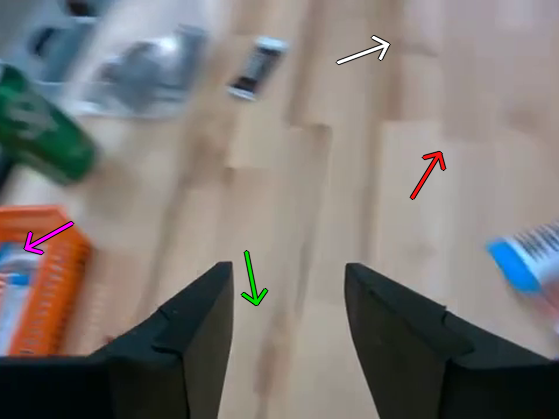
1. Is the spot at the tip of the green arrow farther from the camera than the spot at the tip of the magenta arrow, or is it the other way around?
The spot at the tip of the magenta arrow.
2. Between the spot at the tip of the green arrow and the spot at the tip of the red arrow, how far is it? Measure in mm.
175 millimeters.
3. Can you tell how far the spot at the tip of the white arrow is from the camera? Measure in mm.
353 millimeters.
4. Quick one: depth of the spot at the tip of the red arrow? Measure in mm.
289 millimeters.
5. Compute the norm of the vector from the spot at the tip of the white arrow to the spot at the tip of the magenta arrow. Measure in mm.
377 millimeters.
